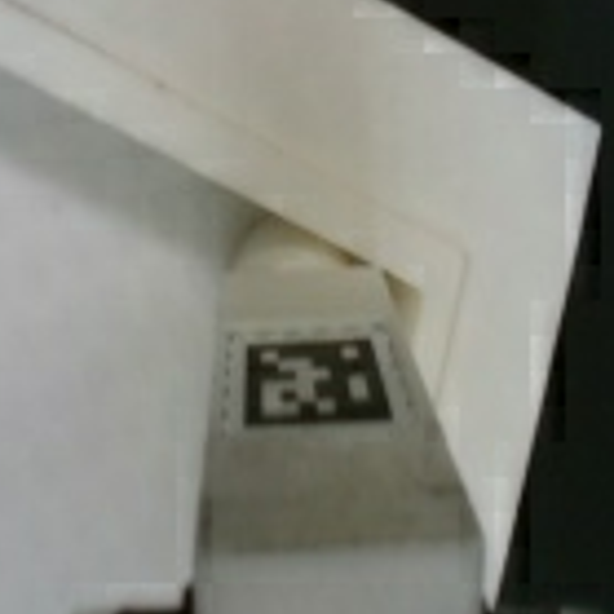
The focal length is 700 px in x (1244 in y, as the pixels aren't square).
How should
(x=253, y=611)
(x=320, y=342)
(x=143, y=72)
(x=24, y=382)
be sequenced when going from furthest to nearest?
(x=24, y=382) → (x=143, y=72) → (x=320, y=342) → (x=253, y=611)

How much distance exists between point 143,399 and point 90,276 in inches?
0.79

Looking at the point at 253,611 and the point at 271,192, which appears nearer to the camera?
the point at 253,611

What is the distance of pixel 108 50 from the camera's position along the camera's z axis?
0.125 meters

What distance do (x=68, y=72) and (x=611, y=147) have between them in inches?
4.81

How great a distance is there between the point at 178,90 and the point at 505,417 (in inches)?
2.95

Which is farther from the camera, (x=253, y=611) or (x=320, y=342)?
(x=320, y=342)

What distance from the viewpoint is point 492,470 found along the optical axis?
14.5cm

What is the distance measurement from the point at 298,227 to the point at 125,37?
0.037 m

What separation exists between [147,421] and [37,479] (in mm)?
27

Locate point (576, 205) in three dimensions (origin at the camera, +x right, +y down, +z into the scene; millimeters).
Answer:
(53, -11, 140)

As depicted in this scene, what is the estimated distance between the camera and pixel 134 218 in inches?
6.11

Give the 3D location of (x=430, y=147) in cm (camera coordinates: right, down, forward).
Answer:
(2.4, -1.7, 13.4)

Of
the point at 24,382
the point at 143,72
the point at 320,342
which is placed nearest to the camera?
the point at 320,342

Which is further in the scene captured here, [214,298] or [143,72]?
[214,298]

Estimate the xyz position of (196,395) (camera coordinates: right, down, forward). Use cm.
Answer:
(-2.6, 1.2, 16.3)

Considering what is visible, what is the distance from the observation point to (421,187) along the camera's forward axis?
13.5 cm

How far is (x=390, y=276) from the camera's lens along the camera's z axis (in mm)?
141

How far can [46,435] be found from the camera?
16.0 centimetres

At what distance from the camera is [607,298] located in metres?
0.172

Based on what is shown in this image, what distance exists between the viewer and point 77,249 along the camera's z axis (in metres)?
0.155

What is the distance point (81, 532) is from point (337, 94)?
0.282 feet

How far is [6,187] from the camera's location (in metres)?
0.151
